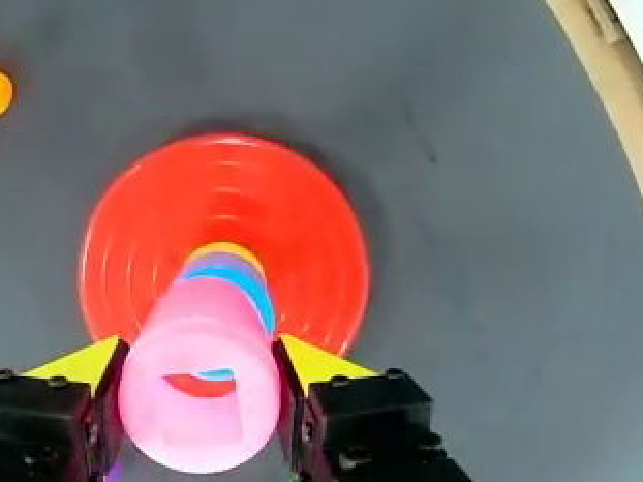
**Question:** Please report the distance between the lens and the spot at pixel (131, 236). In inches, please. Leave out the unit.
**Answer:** 8.9

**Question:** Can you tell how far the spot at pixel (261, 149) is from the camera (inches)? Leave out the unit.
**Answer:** 9.4

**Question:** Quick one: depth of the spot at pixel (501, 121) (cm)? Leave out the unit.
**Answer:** 29.3

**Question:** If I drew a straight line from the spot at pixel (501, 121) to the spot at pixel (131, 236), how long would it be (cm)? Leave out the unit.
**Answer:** 26.1

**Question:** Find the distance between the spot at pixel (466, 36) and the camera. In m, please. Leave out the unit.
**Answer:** 0.285

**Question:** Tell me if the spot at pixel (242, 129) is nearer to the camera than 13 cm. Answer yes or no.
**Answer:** no

